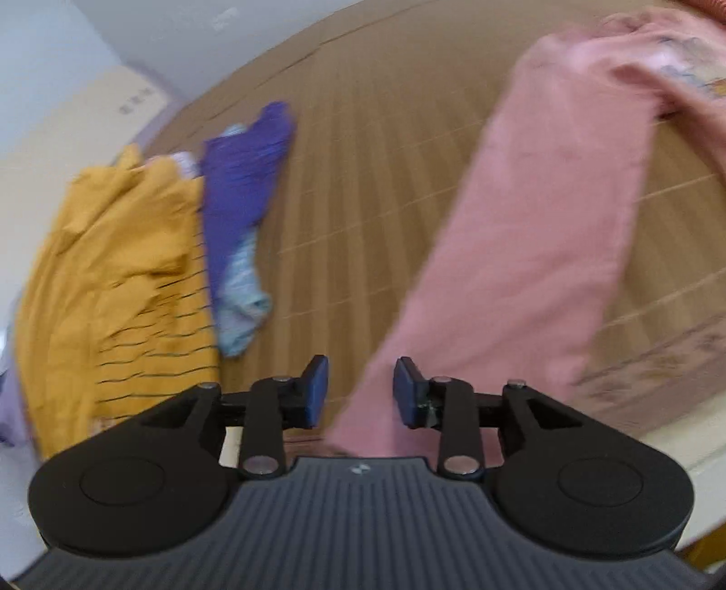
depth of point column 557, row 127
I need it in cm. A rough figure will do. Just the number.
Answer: 19
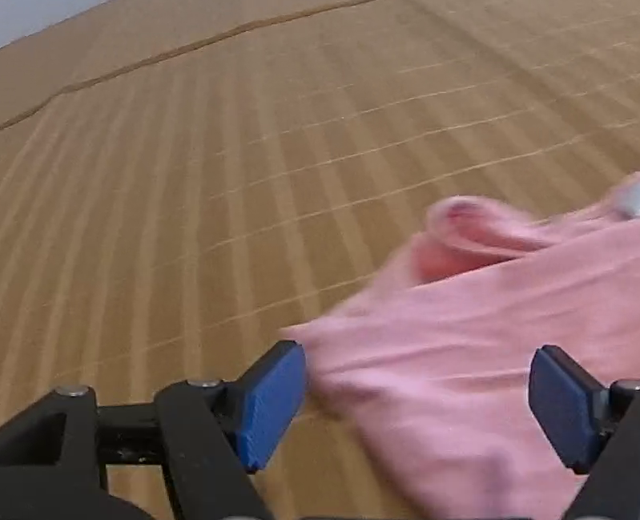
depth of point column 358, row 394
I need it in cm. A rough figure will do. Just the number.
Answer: 20
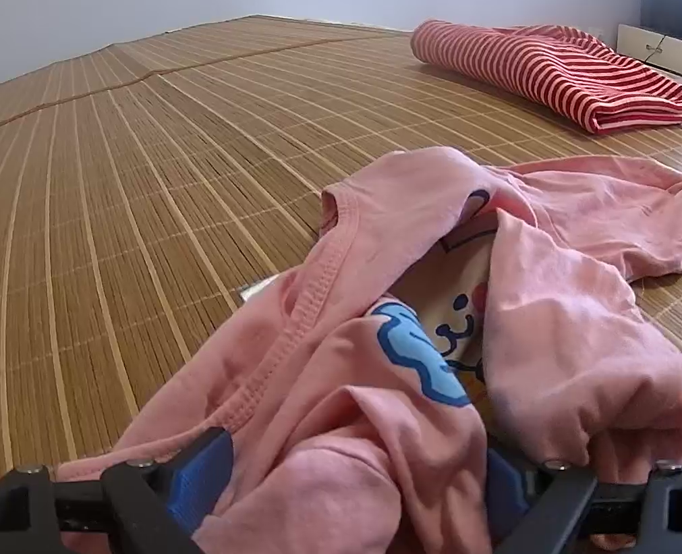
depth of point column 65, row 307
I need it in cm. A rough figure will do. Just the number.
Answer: 24
